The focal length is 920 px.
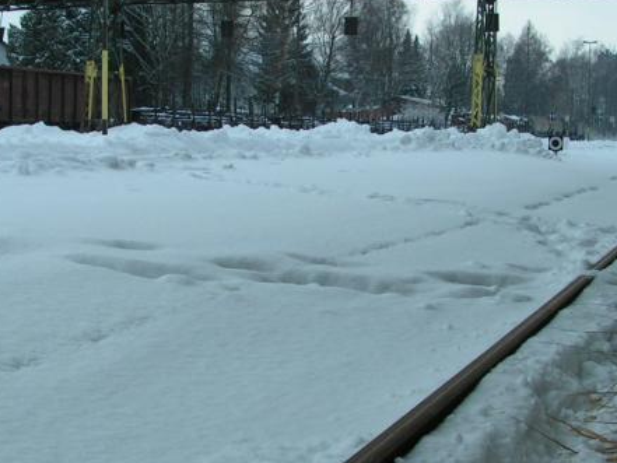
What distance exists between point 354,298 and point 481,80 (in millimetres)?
33035

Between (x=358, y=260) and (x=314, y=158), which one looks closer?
(x=358, y=260)

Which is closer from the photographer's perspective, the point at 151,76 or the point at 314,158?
the point at 314,158

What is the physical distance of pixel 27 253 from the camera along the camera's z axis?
6.09 meters

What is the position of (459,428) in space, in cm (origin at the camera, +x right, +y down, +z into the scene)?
(58, 76, 354)

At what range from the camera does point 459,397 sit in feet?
12.8

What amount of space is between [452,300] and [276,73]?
216ft

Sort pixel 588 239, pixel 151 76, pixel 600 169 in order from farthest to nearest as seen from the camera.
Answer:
pixel 151 76, pixel 600 169, pixel 588 239

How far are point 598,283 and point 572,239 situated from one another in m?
2.94

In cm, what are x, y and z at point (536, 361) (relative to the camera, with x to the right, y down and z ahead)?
(113, 64, 454)

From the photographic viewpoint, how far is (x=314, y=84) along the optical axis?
74842 millimetres

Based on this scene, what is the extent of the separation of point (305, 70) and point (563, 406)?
232ft

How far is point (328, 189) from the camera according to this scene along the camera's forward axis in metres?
12.5

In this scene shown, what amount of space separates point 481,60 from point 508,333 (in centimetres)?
3307

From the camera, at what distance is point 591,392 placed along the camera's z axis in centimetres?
434

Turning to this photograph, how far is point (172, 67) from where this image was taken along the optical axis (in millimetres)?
60977

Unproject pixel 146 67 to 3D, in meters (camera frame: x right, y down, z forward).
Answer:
(-10.46, -10.55, 58.97)

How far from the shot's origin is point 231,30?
38.5 m

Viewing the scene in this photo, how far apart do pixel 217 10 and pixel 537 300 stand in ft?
196

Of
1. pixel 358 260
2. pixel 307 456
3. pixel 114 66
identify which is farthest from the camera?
pixel 114 66

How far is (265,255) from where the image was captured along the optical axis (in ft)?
22.6

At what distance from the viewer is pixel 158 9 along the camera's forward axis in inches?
2332

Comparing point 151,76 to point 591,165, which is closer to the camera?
point 591,165
